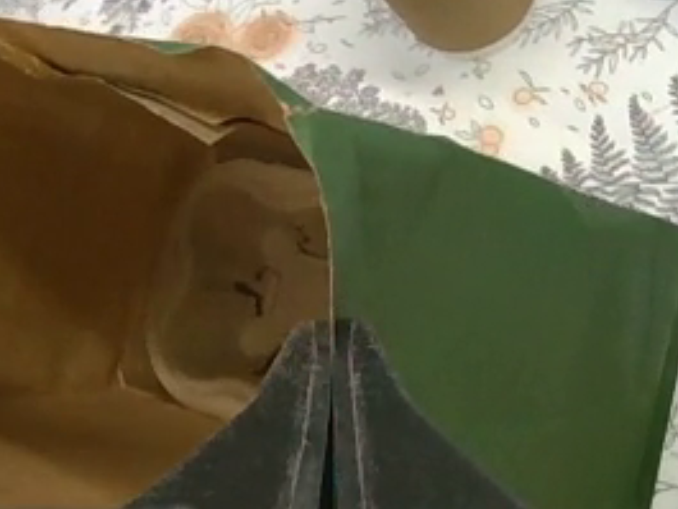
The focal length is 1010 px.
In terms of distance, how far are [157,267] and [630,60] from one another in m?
0.23

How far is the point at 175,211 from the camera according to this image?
1.404 ft

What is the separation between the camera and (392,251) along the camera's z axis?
6.90 inches

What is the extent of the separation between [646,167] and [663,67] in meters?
0.05

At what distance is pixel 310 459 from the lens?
0.307ft

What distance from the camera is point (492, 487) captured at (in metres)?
0.09

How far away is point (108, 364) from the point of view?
1.370 ft

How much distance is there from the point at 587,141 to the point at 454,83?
72 mm

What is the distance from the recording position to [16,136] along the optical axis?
0.36m

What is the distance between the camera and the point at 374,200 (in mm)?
169

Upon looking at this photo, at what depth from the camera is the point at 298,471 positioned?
0.296ft

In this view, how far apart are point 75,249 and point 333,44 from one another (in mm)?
187

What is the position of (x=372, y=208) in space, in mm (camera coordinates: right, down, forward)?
(6, -8, 168)

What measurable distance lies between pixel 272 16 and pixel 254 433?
458mm

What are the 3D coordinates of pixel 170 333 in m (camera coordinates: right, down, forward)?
(-0.069, 0.032, 0.413)

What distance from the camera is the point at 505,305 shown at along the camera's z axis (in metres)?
0.23

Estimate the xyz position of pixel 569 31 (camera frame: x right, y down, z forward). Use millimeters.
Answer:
(108, -104, 465)
